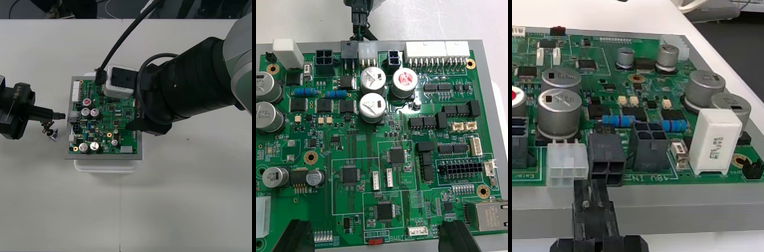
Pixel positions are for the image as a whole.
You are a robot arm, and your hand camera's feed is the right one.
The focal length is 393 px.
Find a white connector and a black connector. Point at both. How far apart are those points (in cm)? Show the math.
White connector: pixel (569, 163), depth: about 13.7 cm
Black connector: pixel (607, 154), depth: about 13.9 cm
Offset across the image: about 1.4 cm
Depth offset = 13.9 - 13.7 = 0.2 cm
Total distance = sqrt(offset across the image^2 + depth offset^2) = sqrt(1.4^2 + 0.2^2) = 1.4 cm
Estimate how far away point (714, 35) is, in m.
3.284
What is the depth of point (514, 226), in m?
0.133
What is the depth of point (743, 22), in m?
3.660
